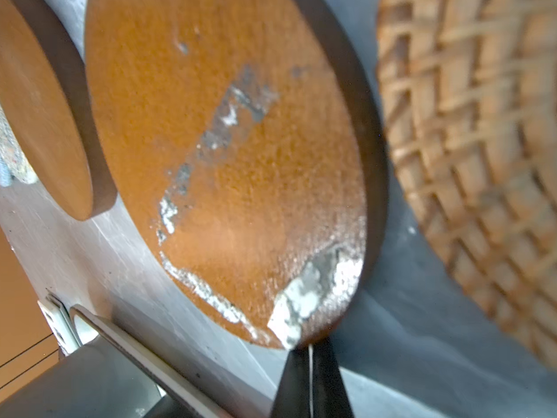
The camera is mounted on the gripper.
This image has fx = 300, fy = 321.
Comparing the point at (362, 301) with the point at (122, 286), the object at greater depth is the point at (122, 286).
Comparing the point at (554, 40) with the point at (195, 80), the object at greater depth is the point at (195, 80).
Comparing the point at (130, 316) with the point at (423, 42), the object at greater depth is the point at (130, 316).
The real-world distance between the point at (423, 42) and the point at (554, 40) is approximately 1.6 centimeters.
